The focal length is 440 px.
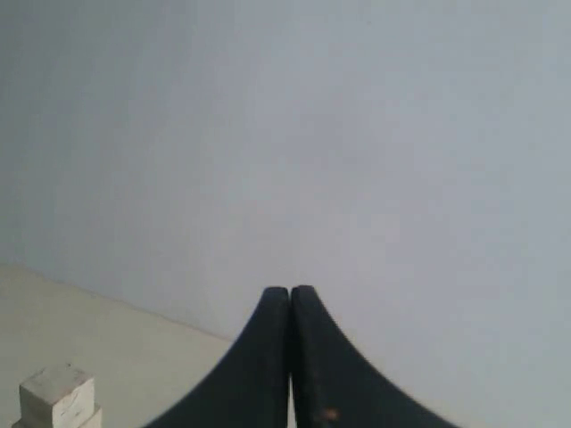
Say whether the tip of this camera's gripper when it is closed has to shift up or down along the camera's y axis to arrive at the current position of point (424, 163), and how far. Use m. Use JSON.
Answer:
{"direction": "up", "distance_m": 0.078}

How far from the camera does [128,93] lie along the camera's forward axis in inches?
28.06

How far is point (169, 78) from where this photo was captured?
2.221ft

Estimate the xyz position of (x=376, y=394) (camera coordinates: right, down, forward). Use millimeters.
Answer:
(15, 31, 69)

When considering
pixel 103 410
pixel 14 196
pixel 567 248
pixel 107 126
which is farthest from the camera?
pixel 14 196

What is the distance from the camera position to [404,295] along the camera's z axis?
653mm

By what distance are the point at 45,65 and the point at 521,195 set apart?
76.1 centimetres

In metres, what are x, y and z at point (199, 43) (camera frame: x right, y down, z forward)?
(-0.122, -0.223, 0.643)

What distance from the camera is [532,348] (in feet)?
2.008

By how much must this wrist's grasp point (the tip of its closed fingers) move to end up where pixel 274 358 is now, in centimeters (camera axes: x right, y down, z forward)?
(-0.3, -0.4, -3.8)

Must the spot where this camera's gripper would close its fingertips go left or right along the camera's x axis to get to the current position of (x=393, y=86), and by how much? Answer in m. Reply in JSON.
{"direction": "right", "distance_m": 0.139}

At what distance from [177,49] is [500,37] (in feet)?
1.425

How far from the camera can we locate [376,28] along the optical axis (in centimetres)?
55.4

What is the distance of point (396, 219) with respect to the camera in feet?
2.040

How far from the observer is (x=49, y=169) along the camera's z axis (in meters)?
0.822

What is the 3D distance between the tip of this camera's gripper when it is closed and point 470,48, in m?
0.507

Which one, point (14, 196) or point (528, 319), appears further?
point (14, 196)

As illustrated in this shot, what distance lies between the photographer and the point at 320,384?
0.073 m

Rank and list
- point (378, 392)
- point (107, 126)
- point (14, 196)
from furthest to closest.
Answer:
point (14, 196)
point (107, 126)
point (378, 392)

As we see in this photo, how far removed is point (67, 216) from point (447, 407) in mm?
739

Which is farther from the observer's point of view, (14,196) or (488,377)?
(14,196)

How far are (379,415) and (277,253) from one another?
0.647 meters

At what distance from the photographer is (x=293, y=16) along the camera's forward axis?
0.584 meters

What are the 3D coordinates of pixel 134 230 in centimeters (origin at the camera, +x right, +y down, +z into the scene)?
(-26.9, 6.1, 79.6)

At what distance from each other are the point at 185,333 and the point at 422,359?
0.404 meters

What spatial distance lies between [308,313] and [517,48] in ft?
1.720

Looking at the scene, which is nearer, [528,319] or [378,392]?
[378,392]
